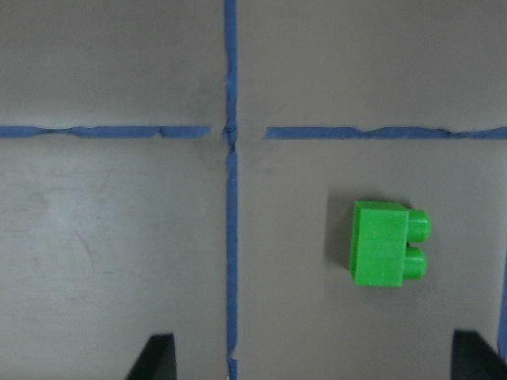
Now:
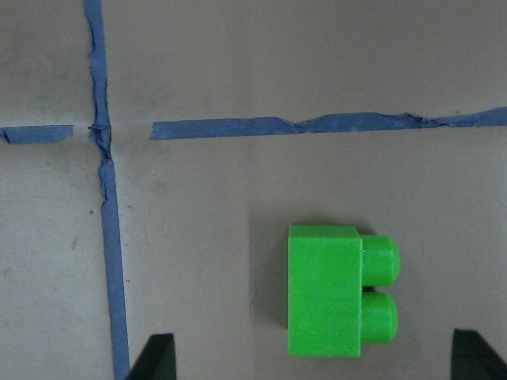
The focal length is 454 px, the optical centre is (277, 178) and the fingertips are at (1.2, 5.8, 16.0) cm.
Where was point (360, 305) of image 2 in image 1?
[404, 253]
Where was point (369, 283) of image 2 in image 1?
[410, 240]
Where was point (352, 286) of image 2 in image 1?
[399, 242]
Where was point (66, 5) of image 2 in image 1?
[212, 41]
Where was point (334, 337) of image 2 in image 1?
[385, 273]
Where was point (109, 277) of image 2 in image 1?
[228, 232]
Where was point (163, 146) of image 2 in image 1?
[272, 143]
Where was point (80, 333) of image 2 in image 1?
[204, 268]
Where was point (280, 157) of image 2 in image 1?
[352, 154]
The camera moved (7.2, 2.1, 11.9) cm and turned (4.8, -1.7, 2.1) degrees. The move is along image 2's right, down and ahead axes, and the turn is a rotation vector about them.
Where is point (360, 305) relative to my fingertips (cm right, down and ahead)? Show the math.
In image 1: (404, 253)
Lens distortion: small
Corrected for the turn = (404, 253) rotated by (-4.8, 1.7, -2.1) degrees = (424, 288)
Shift in x = 424 − 360 = 64 px
Pixels from centre = 424 − 277 = 147 px
Depth = (focal length × move right − pixels from centre × move ahead) ÷ shift = (454 × 7.2 − 147 × 11.9) ÷ 64 = (3268.8 − 1749.3) ÷ 64 = 1519.5 ÷ 64 = 23.7 cm
Right of the camera = (x − centre x) × depth ÷ focal length = (360 − 277) × 23.7 ÷ 454 = 4.3 cm
Down from the camera = (y − centre y) × depth ÷ focal length = (305 − 178) × 23.7 ÷ 454 = 6.6 cm
From the fingertips = (right, down, depth) − fingertips = (4.3, 6.6, 23.7) − (1.2, 5.8, 16.0) = (3.1, 0.8, 7.7) cm
Would closing now pinch that exact spot? no
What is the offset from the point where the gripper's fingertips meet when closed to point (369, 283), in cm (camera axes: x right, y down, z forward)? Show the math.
In image 1: (410, 240)
Lens distortion: small
Corrected for the turn = (410, 240) rotated by (-4.8, 1.7, -2.1) degrees = (430, 275)
Shift in x = 430 − 369 = 61 px
Pixels from centre = 430 − 277 = 153 px
Depth = (focal length × move right − pixels from centre × move ahead) ÷ shift = (454 × 7.2 − 153 × 11.9) ÷ 61 = (3268.8 − 1820.7) ÷ 61 = 1448.1 ÷ 61 = 23.7 cm
Right of the camera = (x − centre x) × depth ÷ focal length = (369 − 277) × 23.7 ÷ 454 = 4.8 cm
Down from the camera = (y − centre y) × depth ÷ focal length = (283 − 178) × 23.7 ÷ 454 = 5.5 cm
From the fingertips = (right, down, depth) − fingertips = (4.8, 5.5, 23.7) − (1.2, 5.8, 16.0) = (3.6, -0.3, 7.7) cm
Would closing now pinch that exact spot? no
